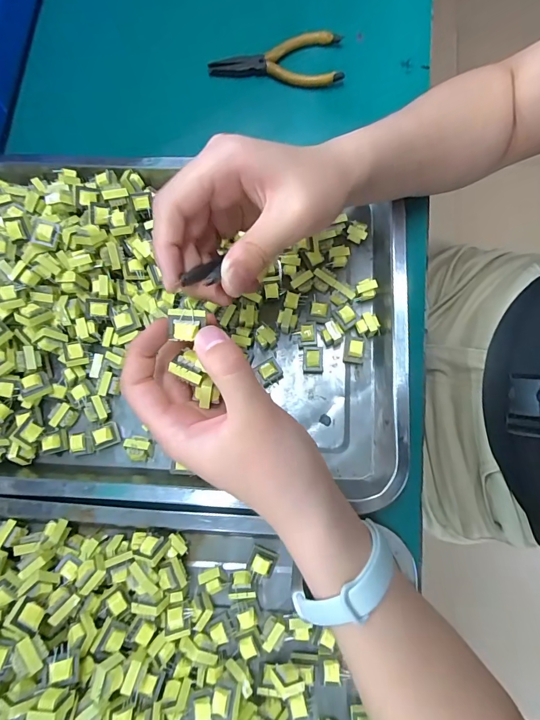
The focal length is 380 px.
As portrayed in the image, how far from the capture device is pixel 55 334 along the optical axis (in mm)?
295

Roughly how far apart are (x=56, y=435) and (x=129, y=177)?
224 millimetres

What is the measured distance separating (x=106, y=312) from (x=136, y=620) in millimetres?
221

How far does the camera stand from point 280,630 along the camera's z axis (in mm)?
267

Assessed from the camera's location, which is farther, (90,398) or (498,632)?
(498,632)

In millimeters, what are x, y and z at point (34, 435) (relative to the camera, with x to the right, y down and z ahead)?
(-177, 57, 286)

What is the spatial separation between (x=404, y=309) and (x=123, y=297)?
227mm

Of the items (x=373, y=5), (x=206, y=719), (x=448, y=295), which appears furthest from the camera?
(x=373, y=5)

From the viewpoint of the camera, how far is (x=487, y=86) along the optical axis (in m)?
0.30

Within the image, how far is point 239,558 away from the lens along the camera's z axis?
0.947 ft

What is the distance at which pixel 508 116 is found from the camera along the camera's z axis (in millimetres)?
301

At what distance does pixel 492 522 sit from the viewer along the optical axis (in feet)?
1.27

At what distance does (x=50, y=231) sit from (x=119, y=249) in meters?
0.05

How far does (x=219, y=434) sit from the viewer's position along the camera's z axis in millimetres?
195

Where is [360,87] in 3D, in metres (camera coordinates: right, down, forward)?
(0.287, -0.868, 1.214)

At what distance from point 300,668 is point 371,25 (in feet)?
4.78

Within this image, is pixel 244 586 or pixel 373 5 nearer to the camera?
pixel 244 586

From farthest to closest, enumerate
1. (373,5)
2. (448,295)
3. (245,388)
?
(373,5), (448,295), (245,388)

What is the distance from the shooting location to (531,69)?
28.8 cm

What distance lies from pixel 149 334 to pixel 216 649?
222 millimetres

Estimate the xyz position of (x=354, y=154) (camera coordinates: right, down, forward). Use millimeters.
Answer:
(53, -128, 238)

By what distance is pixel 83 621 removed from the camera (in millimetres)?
247
